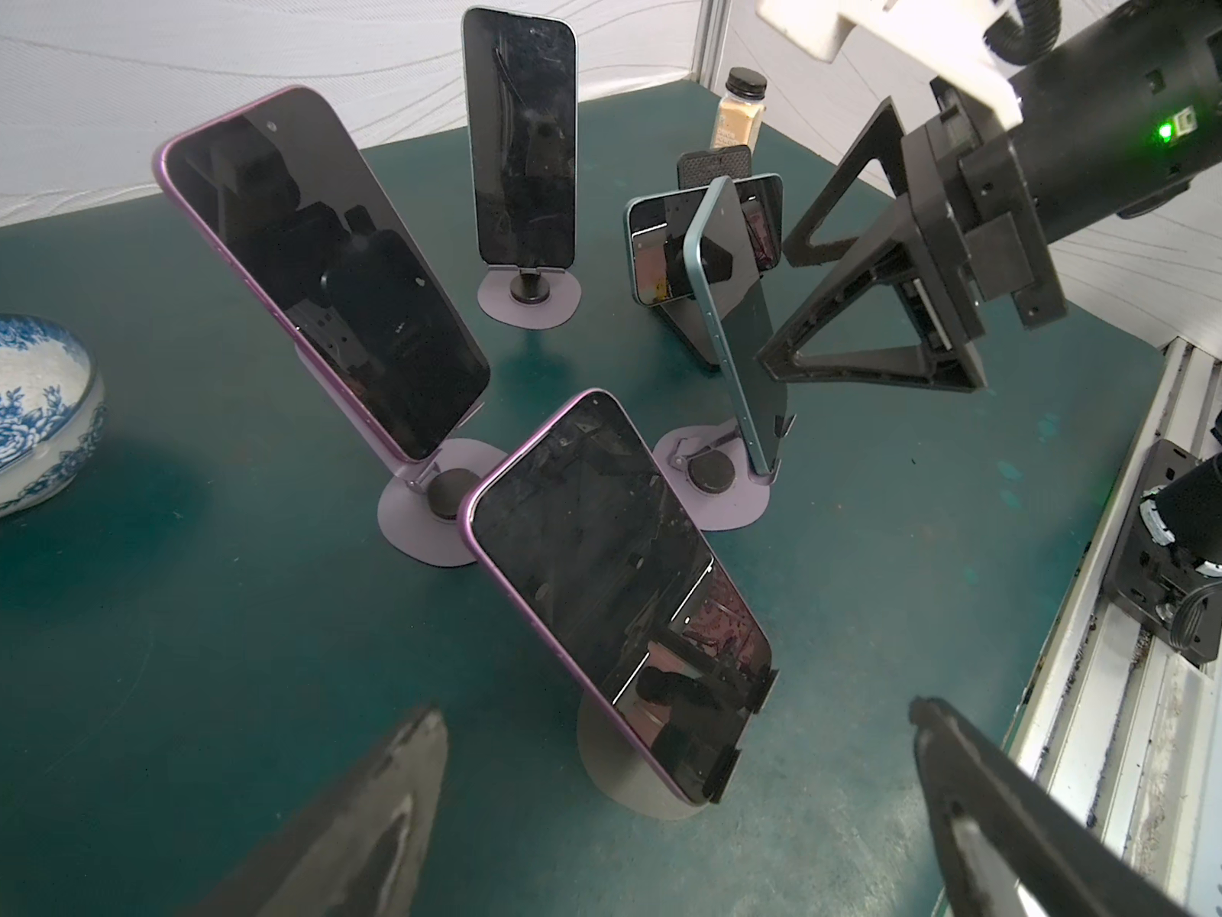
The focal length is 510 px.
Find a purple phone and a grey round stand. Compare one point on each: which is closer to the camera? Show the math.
Purple phone: pixel (582, 533), depth ≈ 17.5 cm
Grey round stand: pixel (541, 316), depth ≈ 43.0 cm
Compare the depths: 17.5 < 43.0
Closer: purple phone
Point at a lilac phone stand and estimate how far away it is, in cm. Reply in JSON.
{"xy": [622, 775], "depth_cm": 25.0}
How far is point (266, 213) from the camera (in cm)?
19.4
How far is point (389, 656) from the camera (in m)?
0.264
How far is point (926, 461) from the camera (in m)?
0.406
